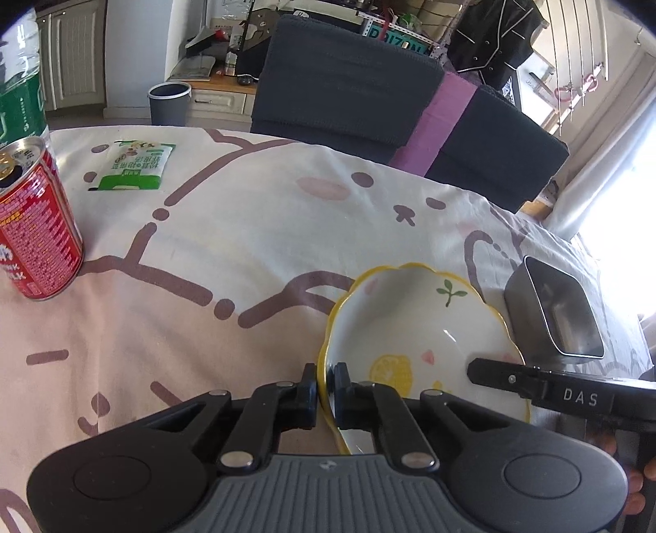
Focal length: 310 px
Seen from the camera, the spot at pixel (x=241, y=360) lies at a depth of 171 millimetres.
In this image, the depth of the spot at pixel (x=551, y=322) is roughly 291 millimetres.
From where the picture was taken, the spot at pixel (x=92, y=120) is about 1260 millimetres away.
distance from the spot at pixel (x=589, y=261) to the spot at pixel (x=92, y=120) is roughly 2432 millimetres
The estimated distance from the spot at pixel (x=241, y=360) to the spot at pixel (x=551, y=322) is 337 millimetres.
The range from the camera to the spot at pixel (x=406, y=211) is 293 millimetres.
